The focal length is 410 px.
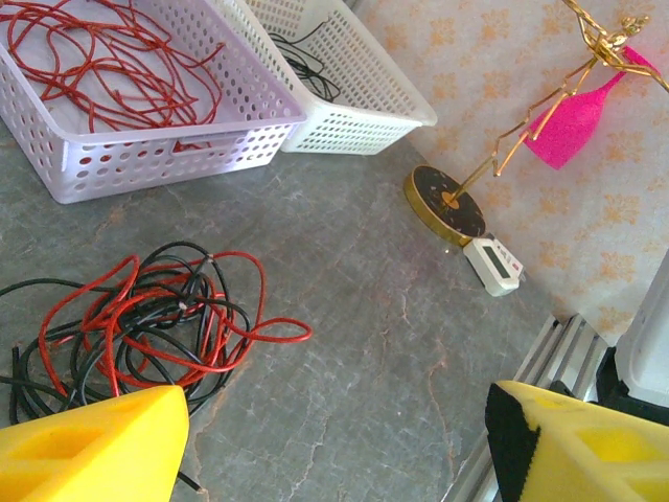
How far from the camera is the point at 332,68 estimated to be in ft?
2.300

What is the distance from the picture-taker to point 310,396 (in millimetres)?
344

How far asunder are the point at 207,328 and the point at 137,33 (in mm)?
394

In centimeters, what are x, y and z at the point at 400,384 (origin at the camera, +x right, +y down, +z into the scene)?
(7.0, 13.0, 40.3)

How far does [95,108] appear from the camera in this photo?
1.322 ft

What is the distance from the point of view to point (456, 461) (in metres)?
0.382

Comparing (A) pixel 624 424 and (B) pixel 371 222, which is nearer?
(A) pixel 624 424

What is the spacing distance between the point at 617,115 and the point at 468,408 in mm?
487

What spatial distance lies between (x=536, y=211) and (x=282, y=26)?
54.0 centimetres

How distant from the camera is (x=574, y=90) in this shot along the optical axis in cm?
48.4

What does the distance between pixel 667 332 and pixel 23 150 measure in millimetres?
539

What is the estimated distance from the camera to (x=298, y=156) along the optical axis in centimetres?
54.3

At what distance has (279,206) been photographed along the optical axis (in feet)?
1.527

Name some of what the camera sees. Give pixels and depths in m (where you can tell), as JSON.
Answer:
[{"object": "desk", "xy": [345, 315], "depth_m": 0.420}, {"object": "cables", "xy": [158, 325]}]

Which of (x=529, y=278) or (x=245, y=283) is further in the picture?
(x=529, y=278)

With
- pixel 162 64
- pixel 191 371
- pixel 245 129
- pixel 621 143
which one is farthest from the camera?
pixel 621 143

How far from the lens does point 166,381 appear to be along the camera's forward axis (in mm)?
285

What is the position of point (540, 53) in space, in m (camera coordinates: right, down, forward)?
(0.334, -0.313, 0.644)
